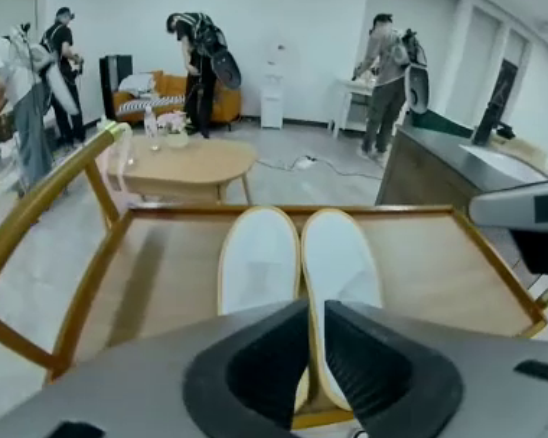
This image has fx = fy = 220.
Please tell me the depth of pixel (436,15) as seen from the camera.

1810 millimeters

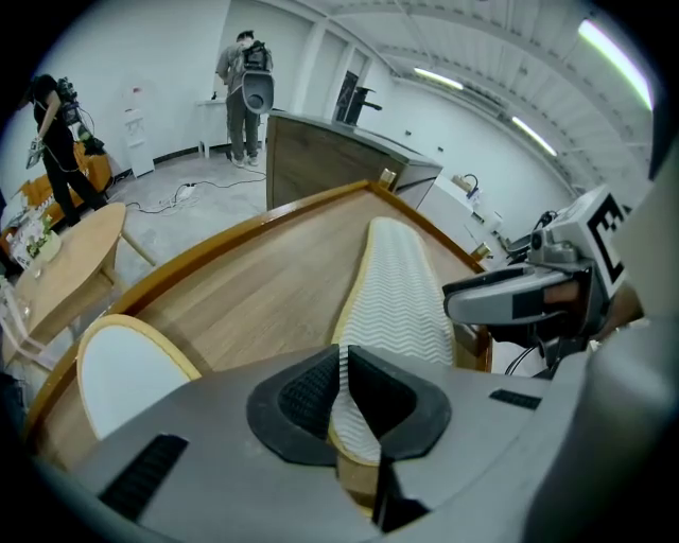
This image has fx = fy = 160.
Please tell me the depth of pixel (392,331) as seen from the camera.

128 millimeters

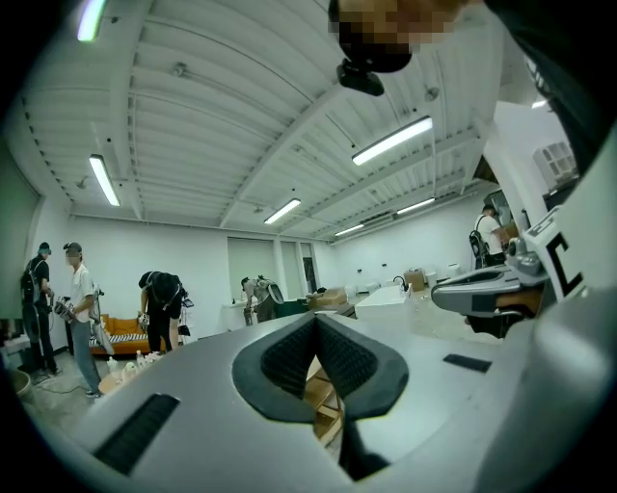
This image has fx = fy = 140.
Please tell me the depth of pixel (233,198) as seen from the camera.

2558 millimeters

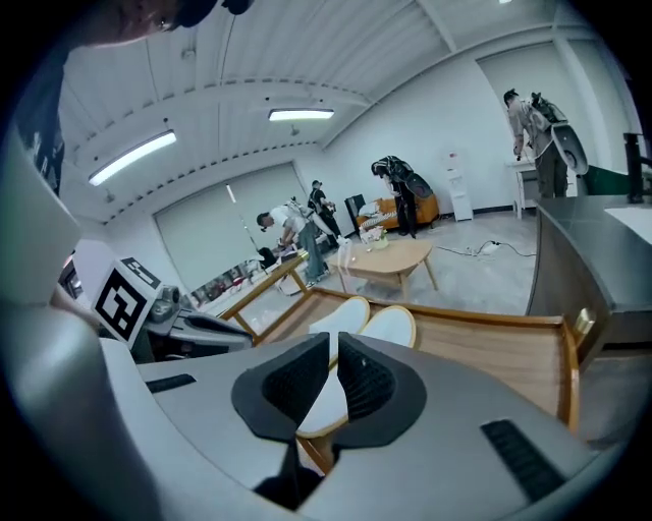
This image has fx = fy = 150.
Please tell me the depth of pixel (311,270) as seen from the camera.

2379 millimeters

